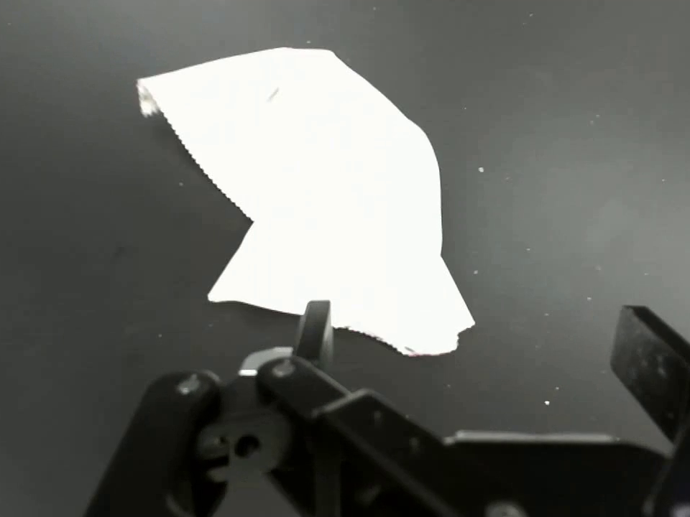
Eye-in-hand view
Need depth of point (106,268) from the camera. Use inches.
~12.3 inches
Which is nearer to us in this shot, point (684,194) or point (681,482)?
Point (681,482)
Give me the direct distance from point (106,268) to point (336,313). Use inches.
~5.3 inches
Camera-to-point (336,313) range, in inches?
~12.1 inches
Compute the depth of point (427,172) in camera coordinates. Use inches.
~11.9 inches
